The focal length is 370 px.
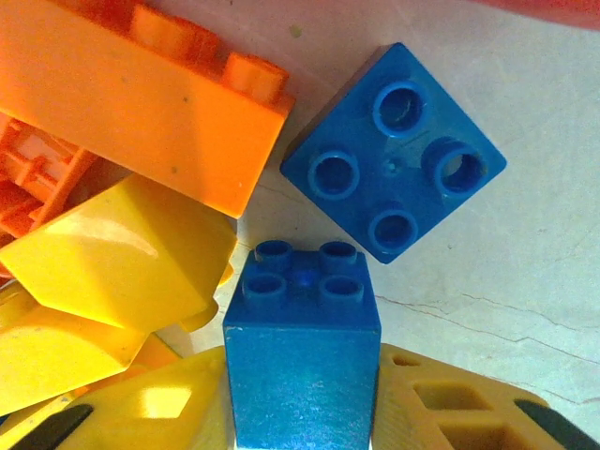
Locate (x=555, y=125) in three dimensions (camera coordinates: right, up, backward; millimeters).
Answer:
(59, 23, -83)

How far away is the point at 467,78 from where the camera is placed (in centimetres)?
8.0

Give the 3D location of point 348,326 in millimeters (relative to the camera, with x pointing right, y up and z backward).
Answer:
(10, -20, -73)

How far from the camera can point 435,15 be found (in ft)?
0.249

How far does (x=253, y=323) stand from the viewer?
73mm

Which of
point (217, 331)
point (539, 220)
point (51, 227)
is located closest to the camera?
point (51, 227)

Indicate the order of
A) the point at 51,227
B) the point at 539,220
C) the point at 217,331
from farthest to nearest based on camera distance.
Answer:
the point at 217,331 > the point at 539,220 > the point at 51,227

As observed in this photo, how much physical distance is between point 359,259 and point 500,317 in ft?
0.157

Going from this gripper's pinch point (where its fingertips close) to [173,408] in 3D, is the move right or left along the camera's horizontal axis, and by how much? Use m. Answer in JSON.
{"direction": "left", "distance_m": 0.025}

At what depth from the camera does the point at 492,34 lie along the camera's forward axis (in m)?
0.077

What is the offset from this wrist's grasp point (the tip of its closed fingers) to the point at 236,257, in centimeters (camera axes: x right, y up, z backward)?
(-1.8, 2.6, -1.0)

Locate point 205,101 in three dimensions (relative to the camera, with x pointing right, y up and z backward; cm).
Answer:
(-1.4, 1.9, -5.6)

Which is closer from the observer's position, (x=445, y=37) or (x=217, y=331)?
(x=445, y=37)

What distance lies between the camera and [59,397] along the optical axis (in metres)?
0.087

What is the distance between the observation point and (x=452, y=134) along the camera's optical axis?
6.6 cm

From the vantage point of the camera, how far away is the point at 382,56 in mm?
63

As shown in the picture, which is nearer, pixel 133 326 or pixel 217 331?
pixel 133 326

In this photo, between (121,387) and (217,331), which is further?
(217,331)

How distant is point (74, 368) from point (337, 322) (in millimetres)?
59

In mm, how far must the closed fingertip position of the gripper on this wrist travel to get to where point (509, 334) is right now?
64

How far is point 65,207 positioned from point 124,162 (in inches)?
1.43

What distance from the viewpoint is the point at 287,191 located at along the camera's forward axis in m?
0.094

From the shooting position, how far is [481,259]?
9.8 cm

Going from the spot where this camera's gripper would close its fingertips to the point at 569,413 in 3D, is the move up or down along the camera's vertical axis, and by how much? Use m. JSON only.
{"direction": "down", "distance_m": 0.026}

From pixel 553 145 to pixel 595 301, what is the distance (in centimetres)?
4.9

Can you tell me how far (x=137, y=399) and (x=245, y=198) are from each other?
42 mm

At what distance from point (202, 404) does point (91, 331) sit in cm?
3.3
